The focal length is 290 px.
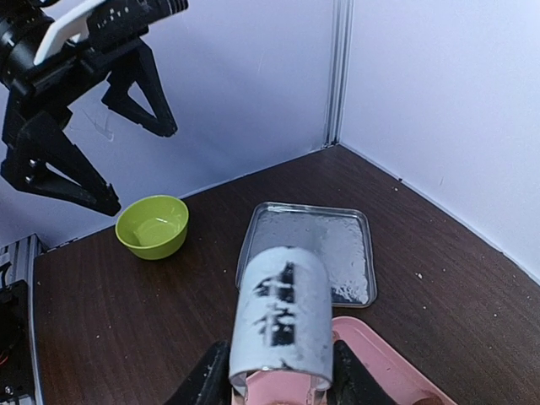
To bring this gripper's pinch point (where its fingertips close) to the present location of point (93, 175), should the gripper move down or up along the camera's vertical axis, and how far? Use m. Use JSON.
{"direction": "up", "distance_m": 0.069}

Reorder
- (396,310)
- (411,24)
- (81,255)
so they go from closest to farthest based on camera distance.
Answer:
(396,310)
(81,255)
(411,24)

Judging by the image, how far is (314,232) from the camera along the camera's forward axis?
1.448ft

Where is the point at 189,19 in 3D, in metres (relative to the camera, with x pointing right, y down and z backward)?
(-0.141, -0.301, -0.398)

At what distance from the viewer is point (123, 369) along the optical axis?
0.261 m

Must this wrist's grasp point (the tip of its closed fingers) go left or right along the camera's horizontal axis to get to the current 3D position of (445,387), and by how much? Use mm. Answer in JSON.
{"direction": "right", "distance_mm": 198}

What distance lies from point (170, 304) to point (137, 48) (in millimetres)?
297

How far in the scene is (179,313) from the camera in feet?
1.079

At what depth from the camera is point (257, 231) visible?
0.443 meters

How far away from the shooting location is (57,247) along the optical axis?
0.402 metres

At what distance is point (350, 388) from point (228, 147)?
555 millimetres

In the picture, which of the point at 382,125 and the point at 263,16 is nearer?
the point at 263,16

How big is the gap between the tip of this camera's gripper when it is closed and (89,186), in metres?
0.136

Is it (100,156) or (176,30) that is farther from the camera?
(100,156)

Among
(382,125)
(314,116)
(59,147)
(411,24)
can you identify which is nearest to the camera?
(59,147)

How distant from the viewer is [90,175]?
5.57 inches

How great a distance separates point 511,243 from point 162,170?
0.680m

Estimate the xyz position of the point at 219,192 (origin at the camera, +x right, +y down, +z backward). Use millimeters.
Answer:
(-100, -14, -524)

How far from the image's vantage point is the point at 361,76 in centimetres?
58.4

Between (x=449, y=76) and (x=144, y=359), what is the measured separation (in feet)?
2.074

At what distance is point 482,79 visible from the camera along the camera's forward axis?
36.2 centimetres

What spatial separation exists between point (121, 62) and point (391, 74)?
0.515 m

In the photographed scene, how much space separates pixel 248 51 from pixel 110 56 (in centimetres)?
38.1

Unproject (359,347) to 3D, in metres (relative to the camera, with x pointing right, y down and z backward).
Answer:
(0.100, 0.170, -0.293)

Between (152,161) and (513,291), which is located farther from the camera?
(152,161)

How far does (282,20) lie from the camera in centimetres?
48.6

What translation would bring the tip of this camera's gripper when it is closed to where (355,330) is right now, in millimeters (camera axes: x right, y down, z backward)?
(96, 101, -218)
